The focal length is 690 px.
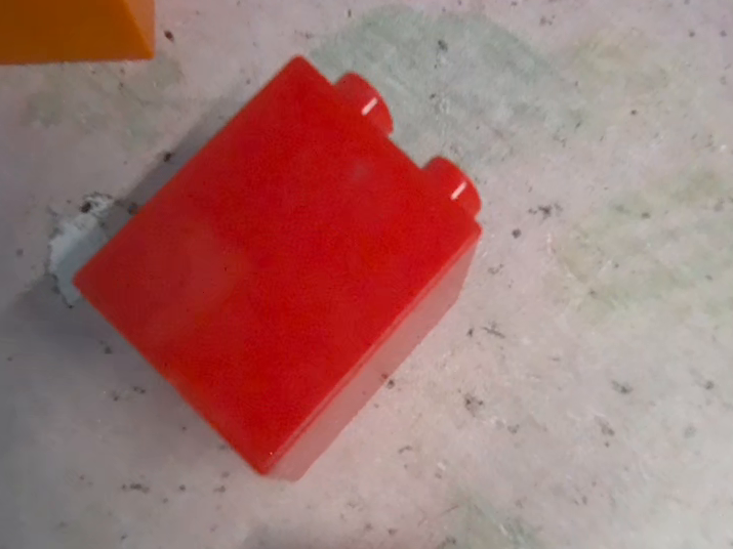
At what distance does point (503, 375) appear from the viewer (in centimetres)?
10.9

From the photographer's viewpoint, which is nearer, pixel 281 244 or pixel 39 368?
pixel 281 244

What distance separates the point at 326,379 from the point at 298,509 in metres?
0.034

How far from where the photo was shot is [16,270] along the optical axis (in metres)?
0.116

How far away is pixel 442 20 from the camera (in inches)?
4.95

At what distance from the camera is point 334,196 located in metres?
0.085

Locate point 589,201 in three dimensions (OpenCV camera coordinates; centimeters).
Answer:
(3.8, -1.1, 11.6)

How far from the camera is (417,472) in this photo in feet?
0.345

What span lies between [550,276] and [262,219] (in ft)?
0.170

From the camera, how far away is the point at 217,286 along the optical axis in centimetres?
8.2

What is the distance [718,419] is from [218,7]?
107 mm

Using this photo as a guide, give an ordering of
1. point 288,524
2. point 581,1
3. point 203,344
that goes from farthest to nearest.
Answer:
1. point 581,1
2. point 288,524
3. point 203,344

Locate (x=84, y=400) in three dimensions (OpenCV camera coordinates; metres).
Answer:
(-0.043, 0.019, 0.110)

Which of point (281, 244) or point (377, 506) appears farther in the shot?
point (377, 506)

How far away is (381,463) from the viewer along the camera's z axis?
106 mm

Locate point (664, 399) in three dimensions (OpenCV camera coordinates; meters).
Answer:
(0.049, 0.020, 0.107)

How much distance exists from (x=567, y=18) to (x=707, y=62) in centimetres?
2.6

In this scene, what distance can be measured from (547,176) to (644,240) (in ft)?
0.063

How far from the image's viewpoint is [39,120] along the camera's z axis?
0.402ft

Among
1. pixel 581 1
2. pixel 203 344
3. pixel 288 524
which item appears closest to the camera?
pixel 203 344

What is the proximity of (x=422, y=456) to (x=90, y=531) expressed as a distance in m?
0.051

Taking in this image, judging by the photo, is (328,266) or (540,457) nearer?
(328,266)

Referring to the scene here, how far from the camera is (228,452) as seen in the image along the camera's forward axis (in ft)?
0.350
